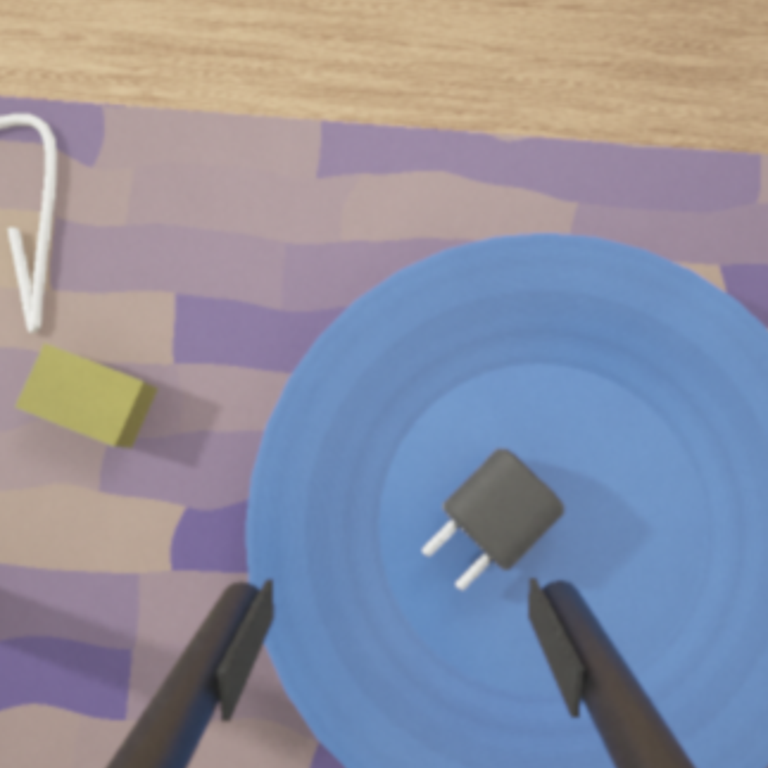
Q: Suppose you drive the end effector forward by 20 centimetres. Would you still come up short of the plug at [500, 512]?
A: No
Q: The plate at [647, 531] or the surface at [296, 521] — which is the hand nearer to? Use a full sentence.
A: The jaws are nearer to one of the plate at [647, 531] and the surface at [296, 521], namely the surface at [296, 521].
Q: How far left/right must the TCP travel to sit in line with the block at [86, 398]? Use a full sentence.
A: The off-center distance of the block at [86, 398] from the gripper centerline is 12.8 centimetres to the left.
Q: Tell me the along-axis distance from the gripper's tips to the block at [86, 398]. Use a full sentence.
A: The approach depth from the fingertips to the block at [86, 398] is about 11.1 centimetres.
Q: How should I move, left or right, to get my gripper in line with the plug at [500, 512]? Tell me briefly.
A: Measured against the claw, the plug at [500, 512] lies right.
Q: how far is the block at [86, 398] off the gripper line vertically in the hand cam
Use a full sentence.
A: The gripper's vertical error to the block at [86, 398], expressed in its own frame, is 3.2 centimetres up.
